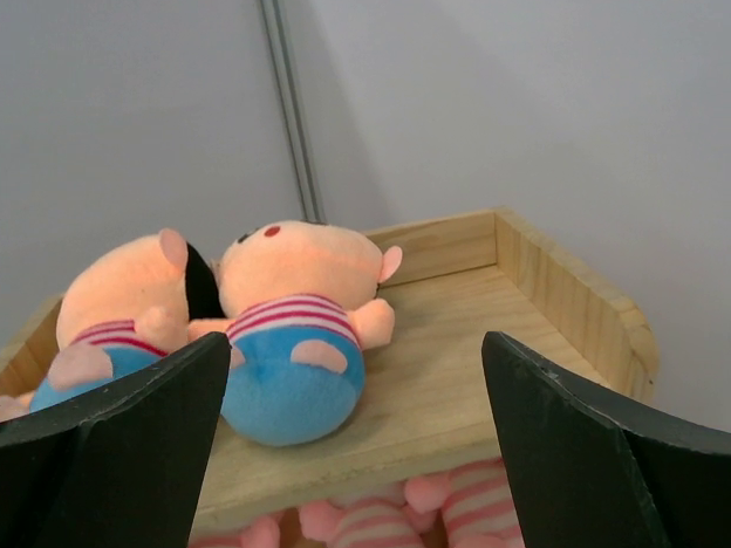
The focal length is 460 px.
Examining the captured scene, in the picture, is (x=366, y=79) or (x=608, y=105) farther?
(x=366, y=79)

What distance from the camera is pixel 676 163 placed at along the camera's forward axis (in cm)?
37.8

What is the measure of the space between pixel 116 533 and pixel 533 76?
18.68 inches

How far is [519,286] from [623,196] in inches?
5.71

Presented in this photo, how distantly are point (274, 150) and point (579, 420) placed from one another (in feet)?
2.438

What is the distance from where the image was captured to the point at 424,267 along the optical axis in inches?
16.18

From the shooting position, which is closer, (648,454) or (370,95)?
(648,454)

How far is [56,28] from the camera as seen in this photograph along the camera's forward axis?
1.797 ft

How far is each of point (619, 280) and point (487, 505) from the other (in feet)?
0.844

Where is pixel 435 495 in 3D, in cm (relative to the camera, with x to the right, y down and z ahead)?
(5.8, 18.6, 38.0)

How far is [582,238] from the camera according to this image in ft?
1.544

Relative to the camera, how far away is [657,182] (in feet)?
1.294

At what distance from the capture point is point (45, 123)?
56.4 centimetres

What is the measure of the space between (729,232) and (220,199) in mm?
645

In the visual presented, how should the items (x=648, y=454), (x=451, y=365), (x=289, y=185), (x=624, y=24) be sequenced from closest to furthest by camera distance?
(x=648, y=454)
(x=451, y=365)
(x=624, y=24)
(x=289, y=185)

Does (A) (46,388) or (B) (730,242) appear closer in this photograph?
(A) (46,388)

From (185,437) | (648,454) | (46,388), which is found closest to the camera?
(648,454)

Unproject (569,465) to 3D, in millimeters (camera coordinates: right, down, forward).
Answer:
(40, 37, 88)

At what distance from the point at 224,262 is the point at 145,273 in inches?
1.94

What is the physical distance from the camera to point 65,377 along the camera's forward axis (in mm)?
225

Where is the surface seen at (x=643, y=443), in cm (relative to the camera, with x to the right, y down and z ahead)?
(4.1, 2.5, 6.6)

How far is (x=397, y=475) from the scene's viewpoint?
0.255 m

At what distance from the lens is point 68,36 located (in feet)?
1.826
